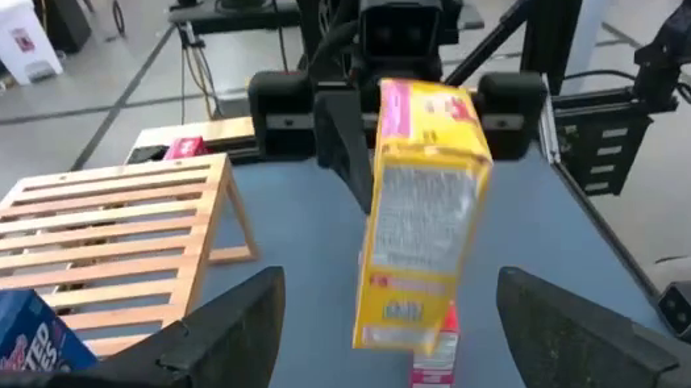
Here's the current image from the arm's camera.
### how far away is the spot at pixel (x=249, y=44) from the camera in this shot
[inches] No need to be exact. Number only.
135

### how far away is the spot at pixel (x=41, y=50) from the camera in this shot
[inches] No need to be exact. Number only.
134

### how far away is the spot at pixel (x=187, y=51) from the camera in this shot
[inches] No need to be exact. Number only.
49

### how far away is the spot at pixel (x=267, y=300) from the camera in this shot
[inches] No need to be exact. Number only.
4

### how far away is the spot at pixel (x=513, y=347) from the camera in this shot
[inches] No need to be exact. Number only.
4

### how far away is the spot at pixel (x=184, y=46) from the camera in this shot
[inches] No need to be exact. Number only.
47

